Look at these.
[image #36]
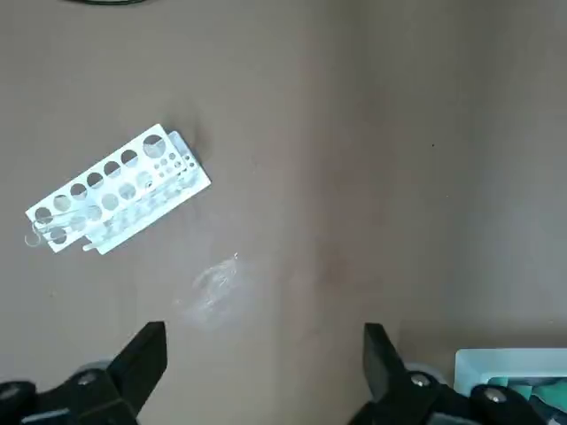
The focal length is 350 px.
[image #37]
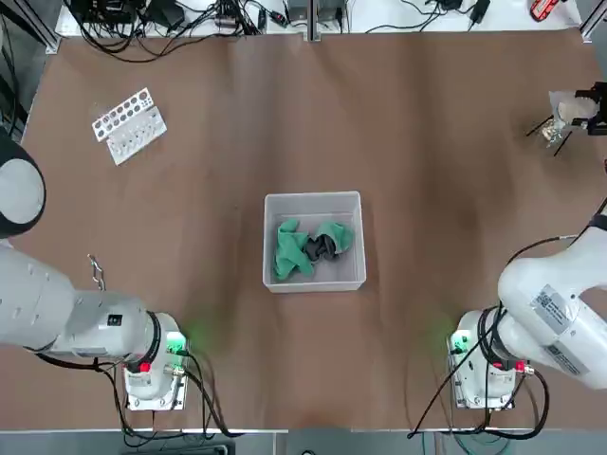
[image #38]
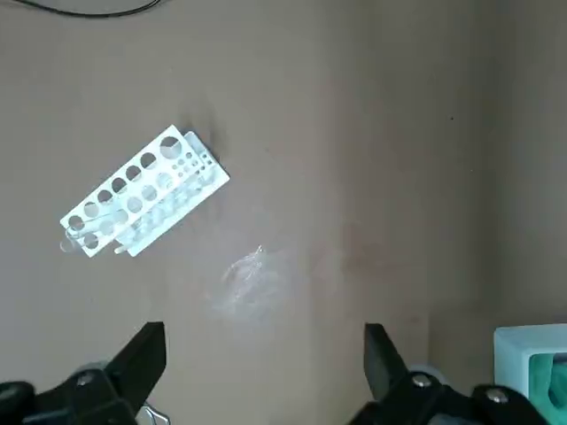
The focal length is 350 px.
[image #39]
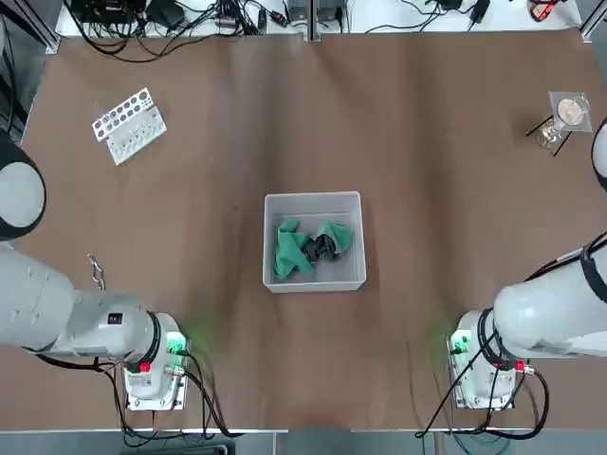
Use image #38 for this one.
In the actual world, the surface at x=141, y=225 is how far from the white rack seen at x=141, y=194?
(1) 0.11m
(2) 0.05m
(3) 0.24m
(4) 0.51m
(1)
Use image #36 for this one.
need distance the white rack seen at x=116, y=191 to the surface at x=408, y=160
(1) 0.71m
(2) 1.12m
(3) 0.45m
(3)
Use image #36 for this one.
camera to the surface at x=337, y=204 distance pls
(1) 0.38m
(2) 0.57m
(2)
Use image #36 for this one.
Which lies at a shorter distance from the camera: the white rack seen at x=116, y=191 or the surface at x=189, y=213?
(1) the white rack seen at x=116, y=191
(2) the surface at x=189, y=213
(1)
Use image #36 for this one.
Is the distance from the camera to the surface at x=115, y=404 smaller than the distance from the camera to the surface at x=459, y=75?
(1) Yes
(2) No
(1)
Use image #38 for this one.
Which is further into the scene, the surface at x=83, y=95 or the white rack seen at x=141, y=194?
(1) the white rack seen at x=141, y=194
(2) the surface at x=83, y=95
(2)
